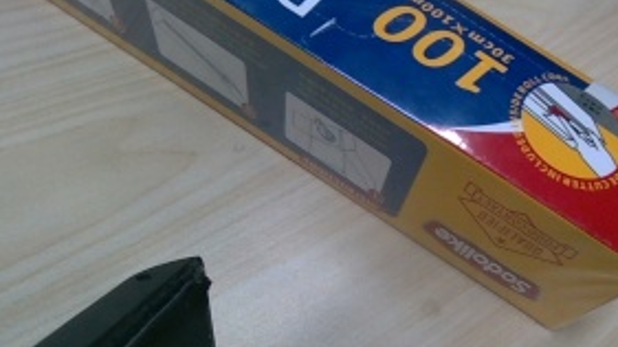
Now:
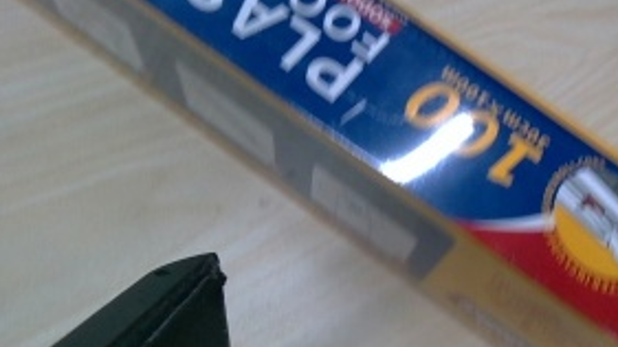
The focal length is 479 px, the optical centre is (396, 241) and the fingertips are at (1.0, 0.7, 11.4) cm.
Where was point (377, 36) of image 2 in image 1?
out of view
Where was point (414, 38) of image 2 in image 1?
out of view
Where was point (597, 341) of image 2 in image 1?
[571, 240]
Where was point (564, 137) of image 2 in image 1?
[528, 54]
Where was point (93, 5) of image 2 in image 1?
out of view
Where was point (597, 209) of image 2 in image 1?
[562, 118]
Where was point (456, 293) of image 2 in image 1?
[431, 220]
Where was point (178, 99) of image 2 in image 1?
[151, 52]
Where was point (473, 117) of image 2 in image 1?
[440, 34]
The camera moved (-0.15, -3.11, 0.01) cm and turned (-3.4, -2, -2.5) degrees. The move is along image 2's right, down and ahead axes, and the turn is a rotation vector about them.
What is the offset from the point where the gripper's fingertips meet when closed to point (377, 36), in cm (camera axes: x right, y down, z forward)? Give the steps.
In image 1: out of view, so can't triangulate
Depth ≈ 12.8 cm
Right of the camera = (x - centre x) · depth / focal length = (377 - 396) · 12.8 / 479 = -0.5 cm
Down from the camera = (y - centre y) · depth / focal length = (36 - 241) · 12.8 / 479 = -5.5 cm
Offset = (right, down, depth) - fingertips = (-0.5, -5.5, 12.8) - (1.0, 0.7, 11.4) = (-1.5, -6.2, 1.4) cm
Would closing now pinch that exact spot? no
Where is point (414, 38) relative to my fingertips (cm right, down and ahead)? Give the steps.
In image 1: out of view, so can't triangulate
Depth ≈ 13.0 cm
Right of the camera = (x - centre x) · depth / focal length = (414 - 396) · 13.0 / 479 = 0.5 cm
Down from the camera = (y - centre y) · depth / focal length = (38 - 241) · 13.0 / 479 = -5.5 cm
Offset = (right, down, depth) - fingertips = (0.5, -5.5, 13.0) - (1.0, 0.7, 11.4) = (-0.5, -6.2, 1.6) cm
Would closing now pinch that exact spot? no
